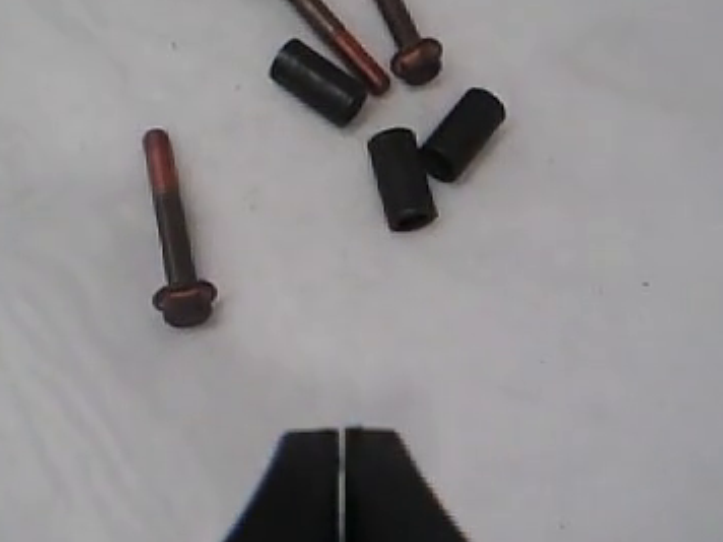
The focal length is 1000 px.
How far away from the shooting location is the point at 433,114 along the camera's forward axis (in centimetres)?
37.2

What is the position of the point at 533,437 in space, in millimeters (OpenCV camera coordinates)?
(55, 54, 328)

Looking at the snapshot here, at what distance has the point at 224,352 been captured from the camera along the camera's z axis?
12.66 inches

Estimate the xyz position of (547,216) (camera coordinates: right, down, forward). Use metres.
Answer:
(0.067, -0.020, 0.362)

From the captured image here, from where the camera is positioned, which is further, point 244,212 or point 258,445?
point 244,212

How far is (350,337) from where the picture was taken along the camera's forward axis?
0.331 metres

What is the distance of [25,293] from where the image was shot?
1.045 feet

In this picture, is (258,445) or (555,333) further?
(555,333)

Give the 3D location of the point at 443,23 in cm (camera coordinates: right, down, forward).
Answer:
(3.2, -9.7, 39.0)

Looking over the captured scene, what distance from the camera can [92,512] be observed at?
295 mm

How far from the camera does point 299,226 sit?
344mm

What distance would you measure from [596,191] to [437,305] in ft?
0.257

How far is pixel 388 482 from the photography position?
10.1cm

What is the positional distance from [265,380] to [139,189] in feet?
0.262

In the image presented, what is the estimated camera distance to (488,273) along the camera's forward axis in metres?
0.349

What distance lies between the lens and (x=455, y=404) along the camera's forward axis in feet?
1.075

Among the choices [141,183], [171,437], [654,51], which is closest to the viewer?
[171,437]

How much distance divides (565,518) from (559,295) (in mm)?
76

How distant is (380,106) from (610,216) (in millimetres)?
93

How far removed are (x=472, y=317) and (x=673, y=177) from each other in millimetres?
100

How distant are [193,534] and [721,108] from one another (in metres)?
0.255

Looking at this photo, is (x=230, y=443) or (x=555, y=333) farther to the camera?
(x=555, y=333)

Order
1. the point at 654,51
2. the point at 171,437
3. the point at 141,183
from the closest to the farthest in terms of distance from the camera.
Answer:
1. the point at 171,437
2. the point at 141,183
3. the point at 654,51
